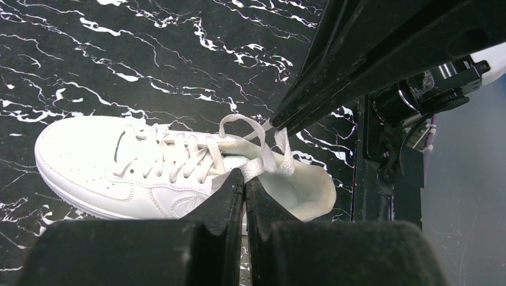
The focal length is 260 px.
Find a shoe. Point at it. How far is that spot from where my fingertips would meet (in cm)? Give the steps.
Where the fingertips would meet: at (244, 176), depth ≈ 14.9 cm
Shoe: at (130, 170), depth ≈ 22.2 cm
Ahead = object depth − fingertip depth = 22.2 − 14.9 = 7.3 cm
Right of the fingertips ≈ -9.9 cm
Down from the fingertips ≈ 0.4 cm
Total distance = √(ahead² + right² + down²) = √(7.3² + (-9.9)² + 0.4²) = 12.3 cm
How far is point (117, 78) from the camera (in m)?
0.323
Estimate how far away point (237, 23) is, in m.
0.412
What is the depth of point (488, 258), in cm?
39.9
